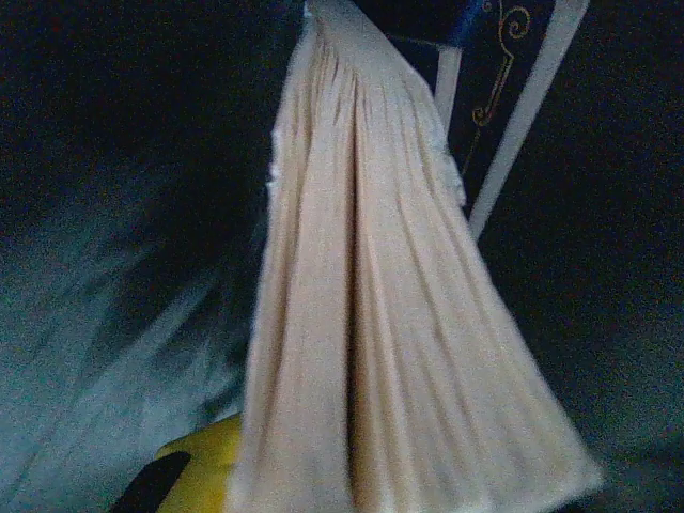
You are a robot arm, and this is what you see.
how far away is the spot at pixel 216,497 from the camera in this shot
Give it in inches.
2.2 in

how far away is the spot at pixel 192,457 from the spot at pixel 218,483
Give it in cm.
0.7 cm

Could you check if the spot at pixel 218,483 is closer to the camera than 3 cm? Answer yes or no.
no

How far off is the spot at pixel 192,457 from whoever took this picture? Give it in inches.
2.5 in

